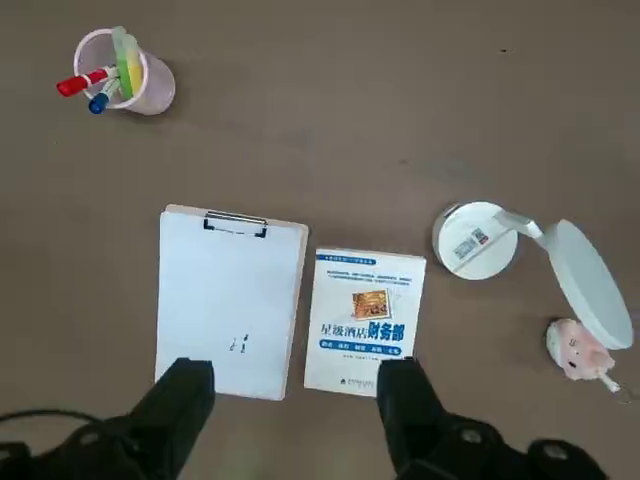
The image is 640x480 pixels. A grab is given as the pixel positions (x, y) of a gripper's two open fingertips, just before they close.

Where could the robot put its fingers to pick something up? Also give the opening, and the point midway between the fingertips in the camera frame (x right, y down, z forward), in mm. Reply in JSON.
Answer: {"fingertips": [[74, 70], [127, 114]], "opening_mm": 79, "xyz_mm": [-273, -187, 472]}

